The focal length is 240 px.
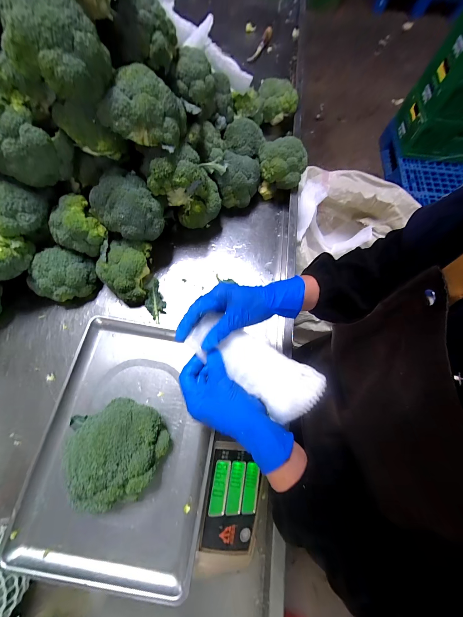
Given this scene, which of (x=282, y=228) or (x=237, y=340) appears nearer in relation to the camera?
(x=237, y=340)

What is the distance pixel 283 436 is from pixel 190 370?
5.32 inches

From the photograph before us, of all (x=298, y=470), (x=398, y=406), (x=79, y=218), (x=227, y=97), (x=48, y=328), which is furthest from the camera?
(x=227, y=97)

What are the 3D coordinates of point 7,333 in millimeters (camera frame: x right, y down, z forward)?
(-476, 54, 515)

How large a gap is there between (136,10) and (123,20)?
0.024 metres

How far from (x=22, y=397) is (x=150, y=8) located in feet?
2.371

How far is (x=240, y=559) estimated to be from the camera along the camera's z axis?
0.367 m

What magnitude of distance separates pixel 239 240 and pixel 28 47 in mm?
451

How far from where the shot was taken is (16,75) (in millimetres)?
343

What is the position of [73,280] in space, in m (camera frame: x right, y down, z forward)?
(-0.321, -0.058, 0.492)

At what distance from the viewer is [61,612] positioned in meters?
0.387

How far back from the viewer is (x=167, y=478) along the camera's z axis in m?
0.351

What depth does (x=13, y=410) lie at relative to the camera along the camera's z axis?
1.548ft

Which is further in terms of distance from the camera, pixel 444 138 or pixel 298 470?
pixel 444 138

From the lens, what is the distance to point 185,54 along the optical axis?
48.3cm

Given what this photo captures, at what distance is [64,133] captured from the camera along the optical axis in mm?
414

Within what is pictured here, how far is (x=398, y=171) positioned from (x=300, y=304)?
2.073 metres

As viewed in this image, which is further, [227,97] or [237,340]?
[227,97]

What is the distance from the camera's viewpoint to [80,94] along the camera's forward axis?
34.6 cm

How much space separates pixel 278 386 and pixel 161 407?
0.656 feet

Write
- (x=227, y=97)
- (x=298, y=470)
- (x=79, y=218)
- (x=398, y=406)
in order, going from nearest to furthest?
(x=398, y=406), (x=298, y=470), (x=79, y=218), (x=227, y=97)

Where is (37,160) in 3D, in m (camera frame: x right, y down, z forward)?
(-0.317, -0.242, 0.395)

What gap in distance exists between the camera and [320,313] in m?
0.362
